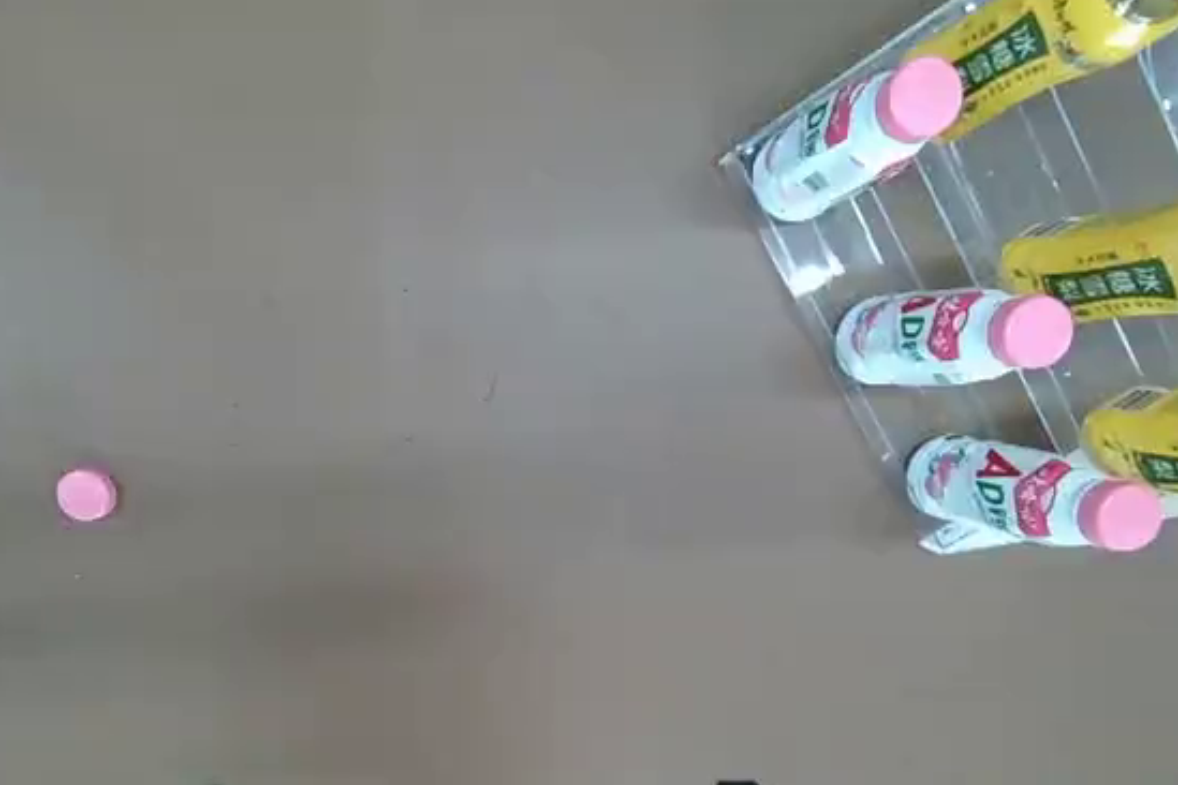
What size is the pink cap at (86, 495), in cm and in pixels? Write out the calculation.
Real size ≈ 4.6 cm
Opposite edges: (56, 495), (119, 495)
Size in pixels = 119 − 56 = 63 px
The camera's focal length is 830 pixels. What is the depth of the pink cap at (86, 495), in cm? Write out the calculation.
Depth = focal length × real size / size in pixels = 830 × 4.6 / 63 = 60.6 cm
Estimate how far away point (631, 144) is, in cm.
60.5
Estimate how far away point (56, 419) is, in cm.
61.8
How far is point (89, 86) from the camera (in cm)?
58.1
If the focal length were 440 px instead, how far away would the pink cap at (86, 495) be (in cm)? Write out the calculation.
Depth = focal length × real size / size in pixels = 440 × 4.6 / 63 = 32.1 cm
